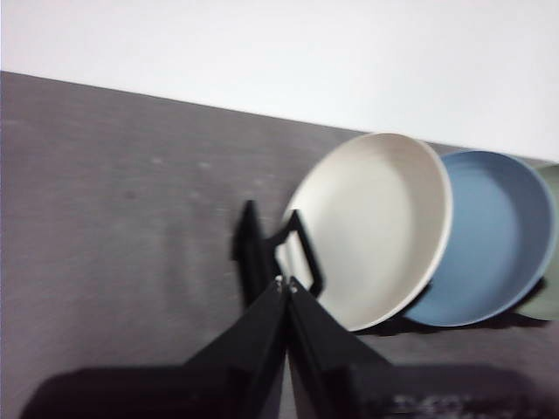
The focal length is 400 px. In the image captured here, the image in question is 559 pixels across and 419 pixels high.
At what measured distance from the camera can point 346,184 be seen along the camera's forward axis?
447mm

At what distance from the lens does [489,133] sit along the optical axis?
900 millimetres

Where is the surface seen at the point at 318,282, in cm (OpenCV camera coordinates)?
(2.9, 6.6, 36.1)

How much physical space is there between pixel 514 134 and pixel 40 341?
97.8 cm

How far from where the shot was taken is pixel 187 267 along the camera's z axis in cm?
42.4

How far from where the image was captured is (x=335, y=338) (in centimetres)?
8.9

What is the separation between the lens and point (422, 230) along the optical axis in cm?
35.2

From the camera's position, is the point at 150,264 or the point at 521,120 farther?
the point at 521,120

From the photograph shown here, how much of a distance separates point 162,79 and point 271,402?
67.0cm

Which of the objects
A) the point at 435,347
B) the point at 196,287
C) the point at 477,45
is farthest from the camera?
the point at 477,45

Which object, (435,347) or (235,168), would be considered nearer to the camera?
(435,347)

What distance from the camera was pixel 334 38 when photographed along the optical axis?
693 mm

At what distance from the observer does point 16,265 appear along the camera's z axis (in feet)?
1.207

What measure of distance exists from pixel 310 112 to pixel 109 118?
1.191 ft

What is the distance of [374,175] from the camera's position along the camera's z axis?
1.383 feet

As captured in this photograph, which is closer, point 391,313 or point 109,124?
point 391,313

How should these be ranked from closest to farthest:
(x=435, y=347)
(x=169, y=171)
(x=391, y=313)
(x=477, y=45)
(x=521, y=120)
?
1. (x=391, y=313)
2. (x=435, y=347)
3. (x=169, y=171)
4. (x=477, y=45)
5. (x=521, y=120)

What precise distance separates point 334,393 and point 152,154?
1.815 ft

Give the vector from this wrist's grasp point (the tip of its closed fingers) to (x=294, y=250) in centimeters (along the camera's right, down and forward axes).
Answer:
(1.0, 2.0, 32.3)

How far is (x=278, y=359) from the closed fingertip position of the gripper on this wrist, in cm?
3.0

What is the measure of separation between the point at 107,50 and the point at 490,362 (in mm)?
685

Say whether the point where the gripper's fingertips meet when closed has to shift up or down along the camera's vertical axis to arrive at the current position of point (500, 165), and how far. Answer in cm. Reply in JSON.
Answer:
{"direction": "up", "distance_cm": 7.5}

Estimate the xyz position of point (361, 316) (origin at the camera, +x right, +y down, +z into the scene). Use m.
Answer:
(0.067, 0.095, 0.355)

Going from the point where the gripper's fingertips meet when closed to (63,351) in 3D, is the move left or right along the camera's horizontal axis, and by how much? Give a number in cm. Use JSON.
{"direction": "left", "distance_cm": 17.9}

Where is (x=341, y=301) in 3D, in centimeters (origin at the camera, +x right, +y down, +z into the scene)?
(5.5, 9.0, 39.1)

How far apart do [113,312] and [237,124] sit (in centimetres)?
43.8

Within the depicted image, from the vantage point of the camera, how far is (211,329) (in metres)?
0.374
